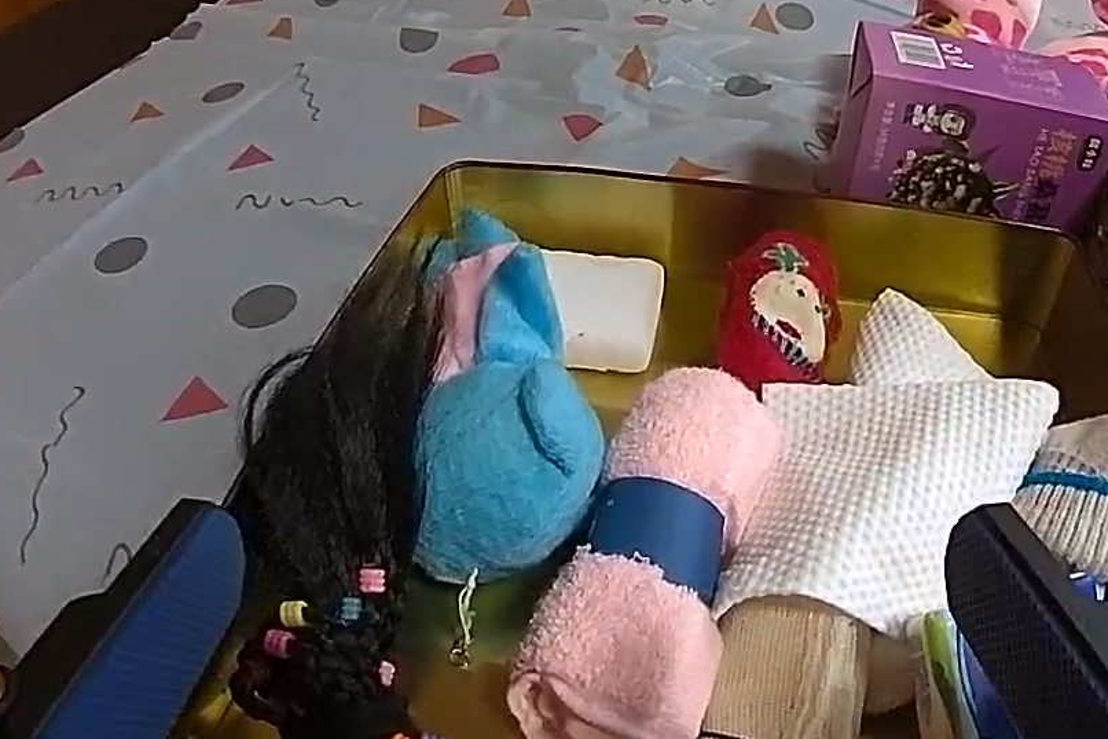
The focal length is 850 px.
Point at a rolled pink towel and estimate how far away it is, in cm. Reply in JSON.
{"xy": [649, 578], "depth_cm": 21.1}
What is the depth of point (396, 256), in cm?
31.4
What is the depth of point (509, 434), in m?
0.213
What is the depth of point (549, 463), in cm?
21.3
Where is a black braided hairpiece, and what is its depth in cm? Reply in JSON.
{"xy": [340, 537], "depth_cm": 20.9}
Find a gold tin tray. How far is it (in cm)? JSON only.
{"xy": [738, 200], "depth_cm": 34.5}
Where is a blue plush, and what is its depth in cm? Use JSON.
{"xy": [498, 468], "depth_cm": 21.0}
